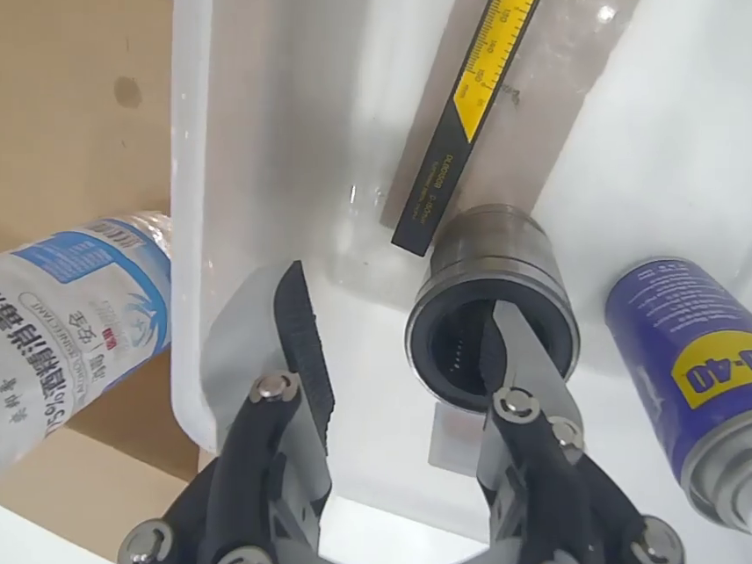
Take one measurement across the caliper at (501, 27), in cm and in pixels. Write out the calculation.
Actual span ~ 1.5 cm
Opposite edges: (482, 19), (522, 37)
Span in pixels = sqrt((522 - 482)**2 + (37 - 19)**2) = 44 px
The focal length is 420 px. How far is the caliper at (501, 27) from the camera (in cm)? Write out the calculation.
Distance = focal length * actual span / span in pixels = 420 * 1.5 / 44 = 14.3 cm
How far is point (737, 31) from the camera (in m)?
0.134
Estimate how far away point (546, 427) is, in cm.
8.7
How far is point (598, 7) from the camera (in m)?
0.139
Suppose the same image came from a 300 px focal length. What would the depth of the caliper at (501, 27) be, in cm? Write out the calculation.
Distance = focal length * actual span / span in pixels = 300 * 1.5 / 44 = 10.2 cm
